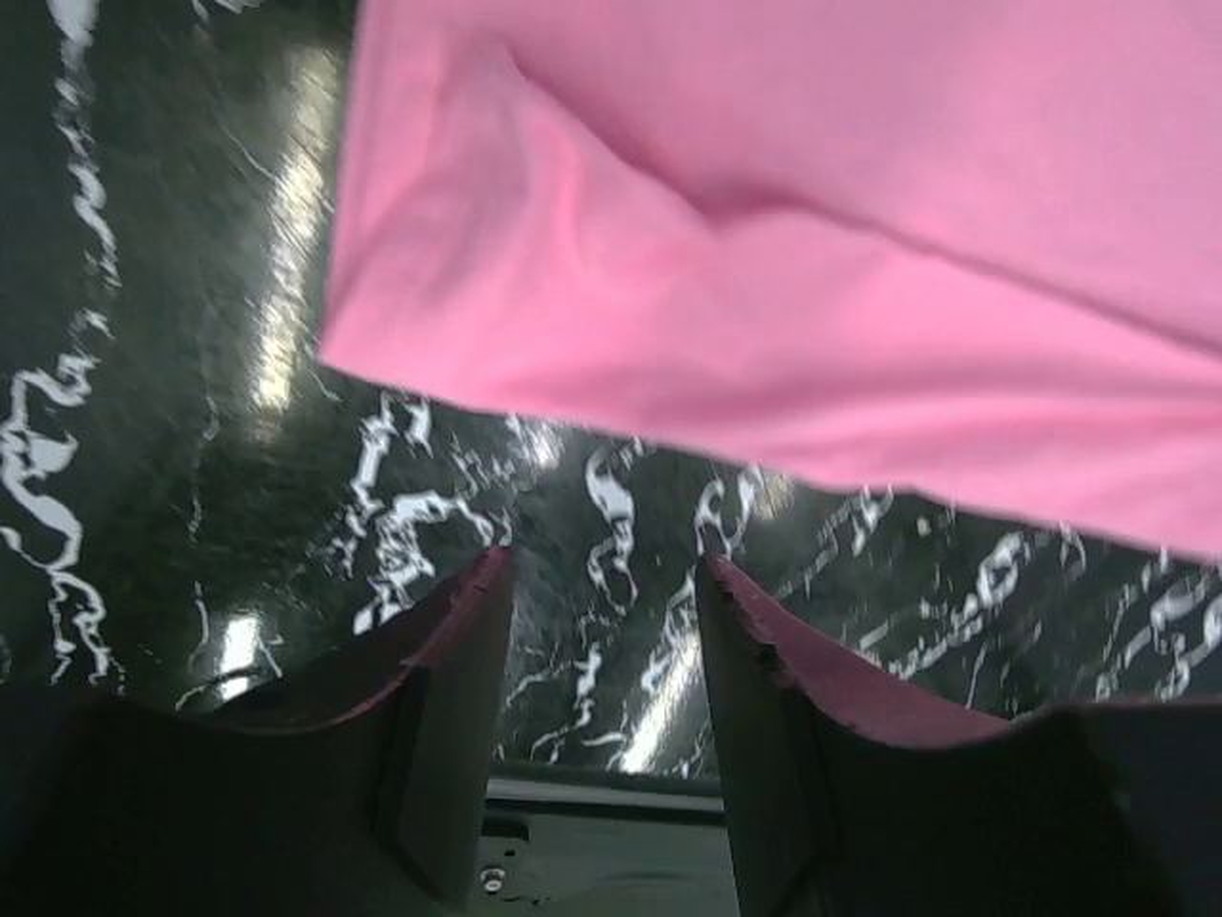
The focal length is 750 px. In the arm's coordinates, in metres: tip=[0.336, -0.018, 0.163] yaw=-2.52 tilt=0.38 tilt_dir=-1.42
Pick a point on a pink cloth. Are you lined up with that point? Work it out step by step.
Pink cloth: at (842, 243)
Spot straight below the gripper: (537, 319)
Error right in the image ≈ 0.115 m
Error up in the image ≈ 0.025 m
Image right, in the arm's axes = (cos(yaw), sin(yaw)) = (cos(-2.52), sin(-2.52)) = (-0.813, -0.582)
Image up, in the arm's axes = (-sin(yaw), cos(yaw)) = (0.582, -0.813)
Move = error right × image right + error up × image up = 0.115 × (-0.813, -0.582) + 0.025 × (0.582, -0.813) = (-0.079, -0.087) m
Goal = tip + move = (0.336, -0.018) + (-0.079, -0.087) = (0.257, -0.105) m
Distance to move = √((-0.079)² + (-0.087)²) = 0.118 m
Lined up (within 0.02 m)? 0.118 ≥ 0.02, so no
